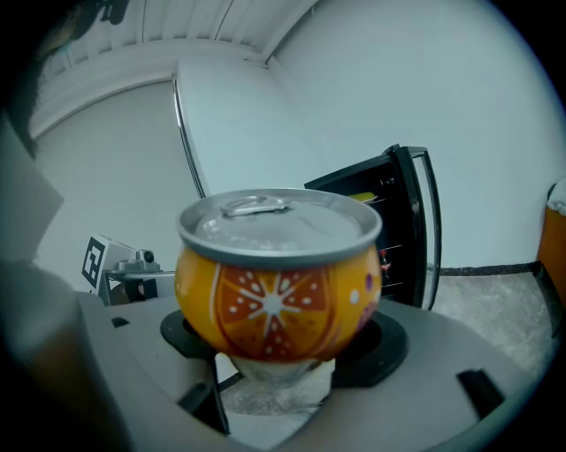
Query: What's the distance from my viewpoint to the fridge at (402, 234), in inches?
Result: 18.7 inches
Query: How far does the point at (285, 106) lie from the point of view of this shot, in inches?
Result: 41.5 inches
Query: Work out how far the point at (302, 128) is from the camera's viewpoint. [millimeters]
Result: 1119 millimeters
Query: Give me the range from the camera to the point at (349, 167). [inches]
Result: 17.6 inches
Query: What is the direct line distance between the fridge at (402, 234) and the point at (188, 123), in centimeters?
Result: 131.1 centimeters
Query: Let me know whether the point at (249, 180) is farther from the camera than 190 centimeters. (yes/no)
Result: no
